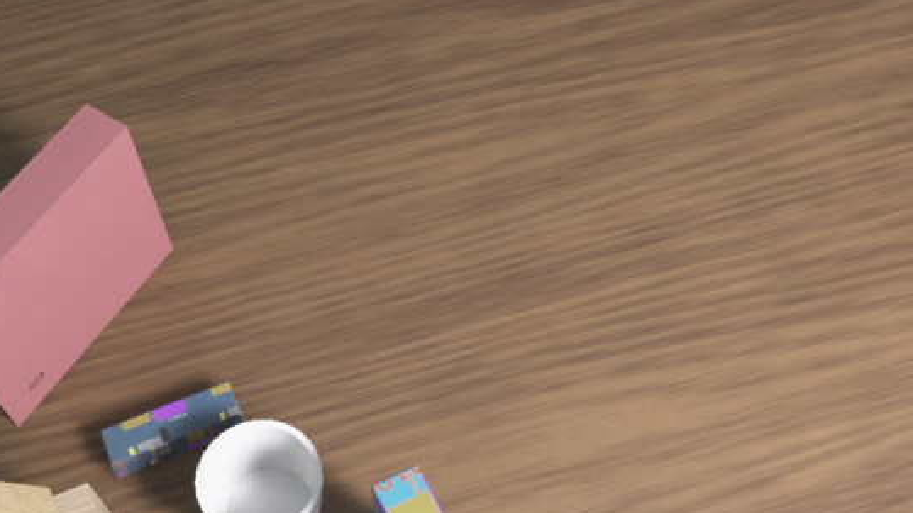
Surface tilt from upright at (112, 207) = 0°
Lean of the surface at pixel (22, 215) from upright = 90°
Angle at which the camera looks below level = 59°
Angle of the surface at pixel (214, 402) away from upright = 90°
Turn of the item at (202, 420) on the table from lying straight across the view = 24°
